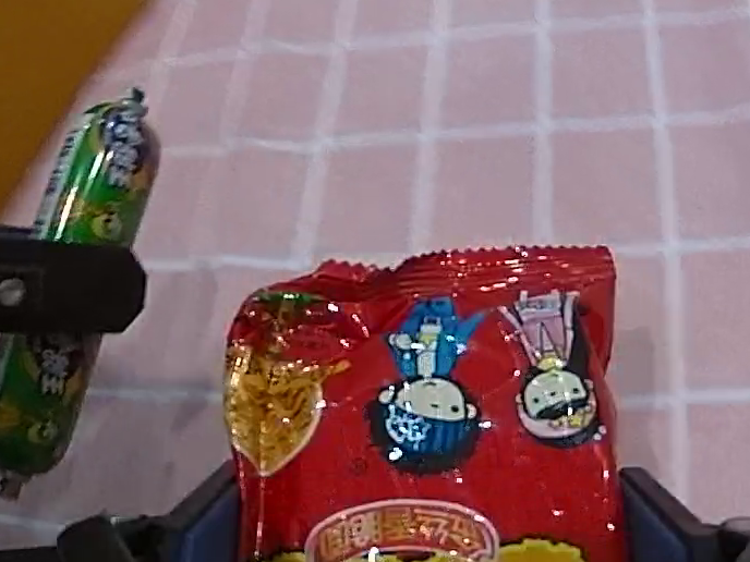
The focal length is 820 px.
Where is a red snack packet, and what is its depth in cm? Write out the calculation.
Position in the image: (422, 418)
Opposite edges: (239, 483), (617, 478)
Apparent size = sqrt((617 - 239)^2 + (483 - 478)^2) = 378 px
True size: about 6.0 cm
Depth = focal length * true size / apparent size = 820 * 6.0 / 378 = 13.0 cm
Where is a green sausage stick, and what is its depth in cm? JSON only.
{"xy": [100, 182], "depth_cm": 16.8}
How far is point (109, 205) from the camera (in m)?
0.169
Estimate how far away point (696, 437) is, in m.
0.209
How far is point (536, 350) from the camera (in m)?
0.140
